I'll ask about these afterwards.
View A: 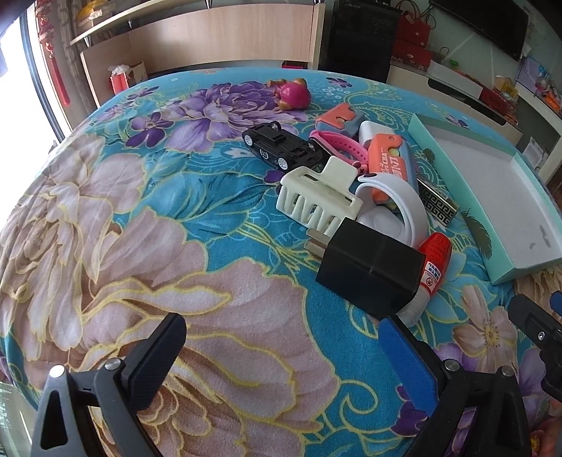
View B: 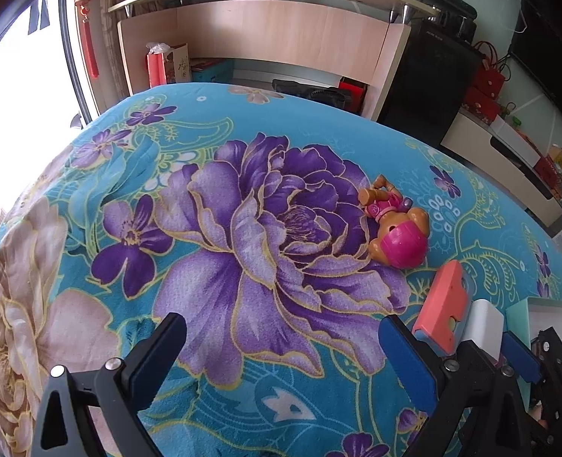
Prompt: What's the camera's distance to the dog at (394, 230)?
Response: Depth: 13.6 centimetres.

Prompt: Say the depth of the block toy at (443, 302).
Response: 12.2 centimetres, roughly.

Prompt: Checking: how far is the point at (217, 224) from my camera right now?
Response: It's roughly 15.5 centimetres from the lens.

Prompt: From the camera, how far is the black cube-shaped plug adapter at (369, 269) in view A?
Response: That's 10.3 centimetres.

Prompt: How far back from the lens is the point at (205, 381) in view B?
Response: Depth: 9.9 centimetres.

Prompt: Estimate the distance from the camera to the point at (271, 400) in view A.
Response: I'd estimate 9.7 centimetres.

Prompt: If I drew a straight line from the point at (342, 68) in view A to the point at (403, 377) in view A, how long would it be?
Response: My estimate is 138.5 centimetres.

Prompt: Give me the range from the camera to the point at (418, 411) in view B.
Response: 9.4 centimetres, roughly.

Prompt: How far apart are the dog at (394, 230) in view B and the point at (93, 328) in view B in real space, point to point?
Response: Looks like 20.5 centimetres.

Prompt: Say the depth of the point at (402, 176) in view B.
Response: Looks like 21.0 centimetres.

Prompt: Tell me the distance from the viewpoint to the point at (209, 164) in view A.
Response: Somewhere near 20.5 centimetres.

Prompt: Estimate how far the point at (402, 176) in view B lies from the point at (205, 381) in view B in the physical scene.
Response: 24.0 centimetres

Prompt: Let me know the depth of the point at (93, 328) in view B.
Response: Roughly 10.1 centimetres from the viewpoint.

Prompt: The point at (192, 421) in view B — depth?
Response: It's roughly 8.4 centimetres from the lens.

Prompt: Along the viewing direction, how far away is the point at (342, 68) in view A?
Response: Around 103.4 centimetres.

